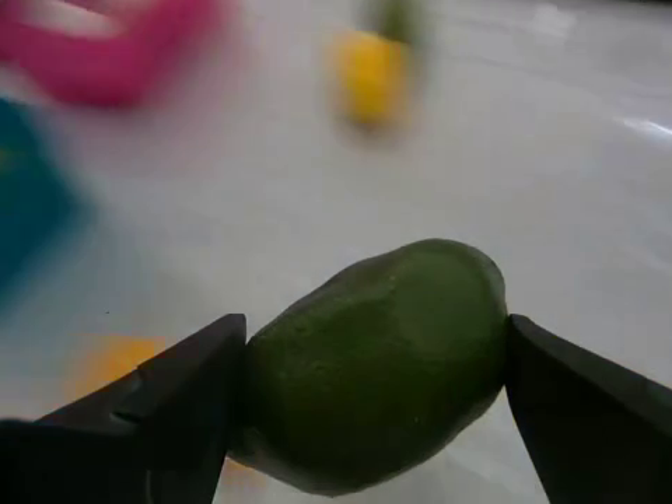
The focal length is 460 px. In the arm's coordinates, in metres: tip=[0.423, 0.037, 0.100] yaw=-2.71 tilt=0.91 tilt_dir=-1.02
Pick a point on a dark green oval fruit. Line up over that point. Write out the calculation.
Dark green oval fruit: pixel (375, 361)
Spot straight below the gripper: (380, 331)
Error right in the picture ≈ 0.000 m
Error up in the picture ≈ -0.013 m
Picture right, in the arm's axes = (cos(yaw), sin(yaw)) = (cos(-2.71), sin(-2.71)) = (-0.908, -0.418)
Picture up, in the arm's axes = (-sin(yaw), cos(yaw)) = (0.418, -0.908)
Move = error right · picture right + error up · picture up = 0.000 · (-0.908, -0.418) + (-0.013) · (0.418, -0.908) = (-0.005, 0.012) m
Goal = tip + move = (0.423, 0.037) + (-0.005, 0.012) = (0.418, 0.049) m
Distance to move = √((-0.005)² + 0.012²) = 0.013 m
Lined up before moving (within 0.02 m)? 0.013 < 0.02, so yes
